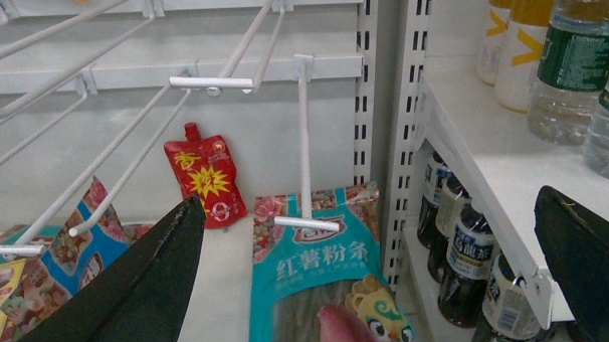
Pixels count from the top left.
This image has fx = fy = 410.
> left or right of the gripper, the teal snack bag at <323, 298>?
left
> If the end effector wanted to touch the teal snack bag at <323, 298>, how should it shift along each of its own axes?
left by 0.018 m, down by 0.352 m, forward by 0.230 m
